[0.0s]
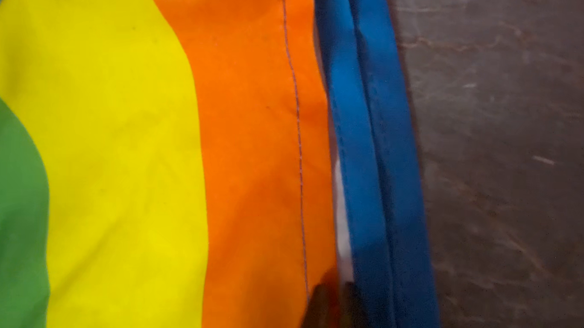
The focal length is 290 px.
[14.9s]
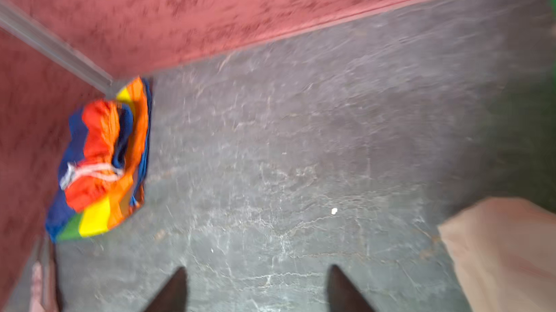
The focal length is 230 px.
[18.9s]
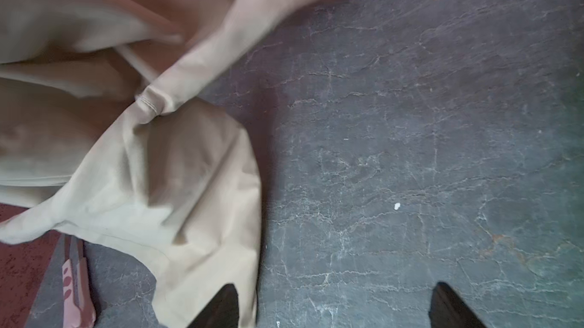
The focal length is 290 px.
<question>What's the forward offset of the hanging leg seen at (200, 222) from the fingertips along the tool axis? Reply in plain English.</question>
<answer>Estimated 19.0 cm.</answer>
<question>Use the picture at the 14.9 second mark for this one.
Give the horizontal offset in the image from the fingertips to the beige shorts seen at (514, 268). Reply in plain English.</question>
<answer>About 15.7 cm right.</answer>
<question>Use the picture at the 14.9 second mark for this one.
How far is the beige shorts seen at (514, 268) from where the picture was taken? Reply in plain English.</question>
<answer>Roughly 13.6 cm from the viewpoint.</answer>
